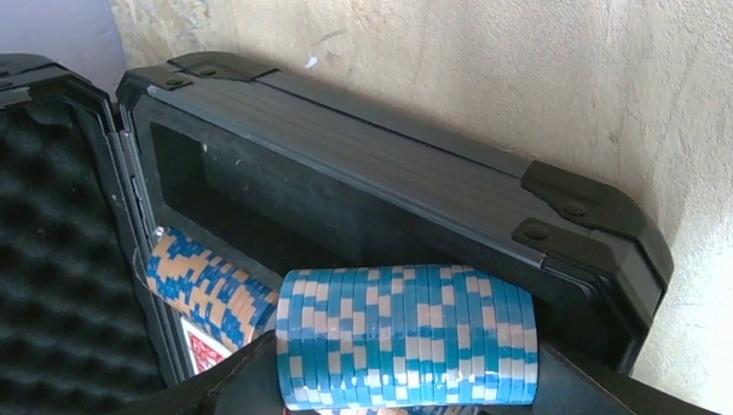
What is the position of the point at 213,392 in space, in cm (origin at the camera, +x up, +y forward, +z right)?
(-3.2, 9.3, -2.6)

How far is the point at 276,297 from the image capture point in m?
0.208

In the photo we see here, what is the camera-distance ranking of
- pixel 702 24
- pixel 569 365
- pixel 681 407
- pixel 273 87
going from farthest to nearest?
pixel 273 87
pixel 702 24
pixel 569 365
pixel 681 407

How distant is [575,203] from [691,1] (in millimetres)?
59

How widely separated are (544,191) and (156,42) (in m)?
0.221

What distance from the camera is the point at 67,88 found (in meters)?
0.210

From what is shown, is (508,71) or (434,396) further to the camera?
(508,71)

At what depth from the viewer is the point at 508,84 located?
0.544 ft

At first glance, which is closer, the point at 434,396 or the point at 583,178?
the point at 434,396

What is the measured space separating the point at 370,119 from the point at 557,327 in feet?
0.305

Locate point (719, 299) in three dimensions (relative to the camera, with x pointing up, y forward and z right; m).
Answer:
(-0.029, 0.152, 0.110)

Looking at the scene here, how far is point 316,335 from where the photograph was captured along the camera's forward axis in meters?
0.130

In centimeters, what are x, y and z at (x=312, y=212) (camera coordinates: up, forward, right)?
(-0.2, 20.7, -2.0)

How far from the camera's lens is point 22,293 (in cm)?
24.8

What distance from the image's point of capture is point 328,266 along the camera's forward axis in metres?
0.203

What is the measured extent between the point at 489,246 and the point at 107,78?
0.255 meters

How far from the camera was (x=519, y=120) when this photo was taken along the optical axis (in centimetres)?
16.9

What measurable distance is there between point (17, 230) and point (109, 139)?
0.056 metres

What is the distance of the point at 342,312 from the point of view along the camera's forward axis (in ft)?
0.432

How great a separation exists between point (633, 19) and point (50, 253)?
0.252 meters

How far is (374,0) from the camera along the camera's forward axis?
18.5cm

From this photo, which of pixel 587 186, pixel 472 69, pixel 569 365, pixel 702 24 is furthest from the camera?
pixel 472 69

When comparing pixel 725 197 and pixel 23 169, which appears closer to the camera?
pixel 725 197
